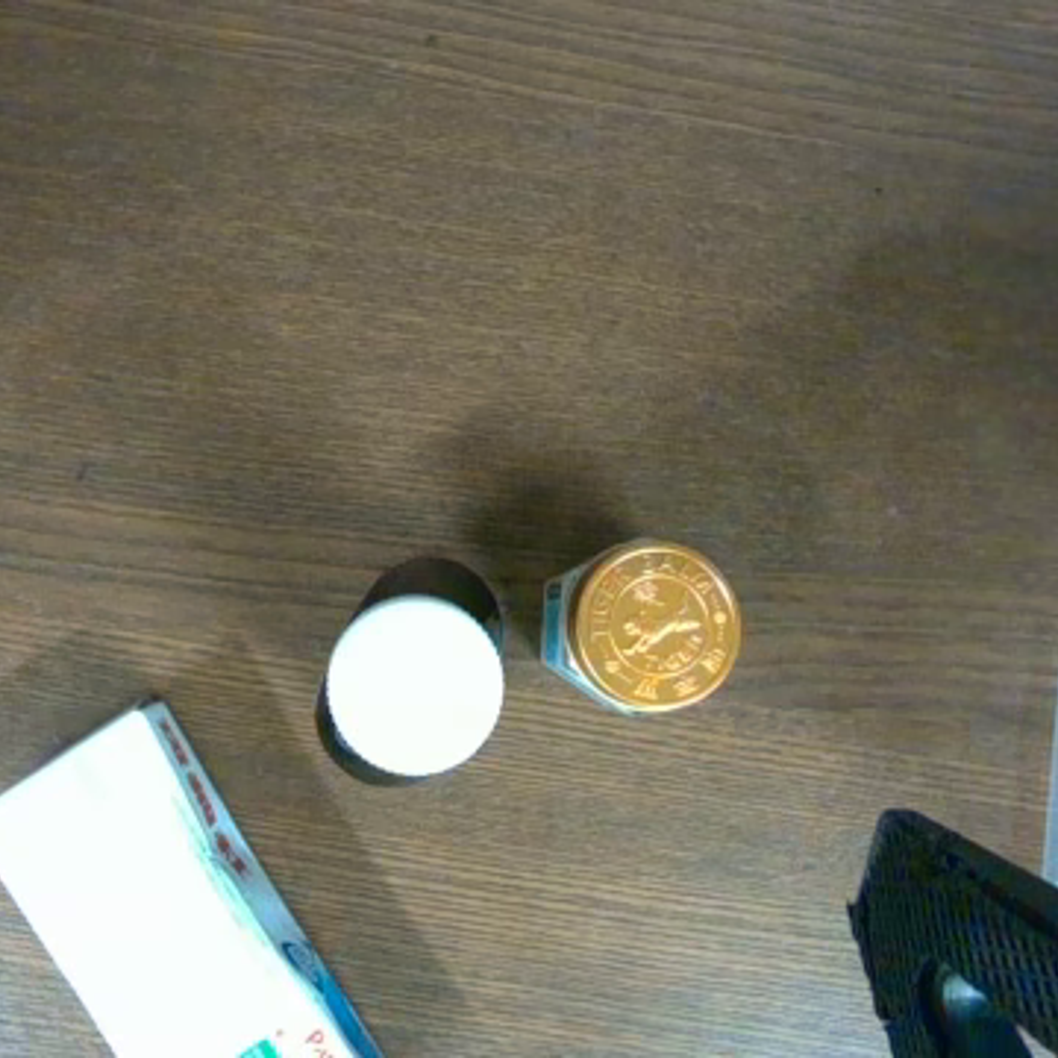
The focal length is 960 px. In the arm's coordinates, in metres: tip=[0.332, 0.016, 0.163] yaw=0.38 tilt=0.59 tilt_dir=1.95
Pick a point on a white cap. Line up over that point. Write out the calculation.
White cap: pixel (415, 665)
Where the gripper would land: (402, 781)
Offset right in the picture: about 0.002 m
Offset up in the picture: about 0.019 m
Picture right, in the arm's axes = (cos(yaw), sin(yaw)) = (cos(0.38), sin(0.38)) = (0.929, 0.371)
Picture up, in the arm's axes = (-sin(yaw), cos(yaw)) = (-0.371, 0.929)
Move = offset right * picture right + offset up * picture up = 0.002 * (0.929, 0.371) + 0.019 * (-0.371, 0.929) = (-0.005, 0.018) m
Target = tip + move = (0.332, 0.016) + (-0.005, 0.018) = (0.327, 0.034) m
Length of the move = sqrt((-0.005)^2 + 0.018^2) = 0.019 m
Lined up to begin with (within 0.02 m)? 0.019 < 0.02, so yes
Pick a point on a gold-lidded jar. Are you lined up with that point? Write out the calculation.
Gold-lidded jar: pixel (645, 630)
Where the gripper would land: (402, 781)
Offset right in the picture: about 0.055 m
Offset up in the picture: about 0.028 m
Picture right, in the arm's axes = (cos(yaw), sin(yaw)) = (cos(0.38), sin(0.38)) = (0.929, 0.371)
Picture up, in the arm's axes = (-sin(yaw), cos(yaw)) = (-0.371, 0.929)
Move = offset right * picture right + offset up * picture up = 0.055 * (0.929, 0.371) + 0.028 * (-0.371, 0.929) = (0.041, 0.046) m
Target = tip + move = (0.332, 0.016) + (0.041, 0.046) = (0.373, 0.062) m
Length of the move = sqrt(0.041^2 + 0.046^2) = 0.062 m
Lined up (within 0.02 m)? 0.062 >= 0.02, so no
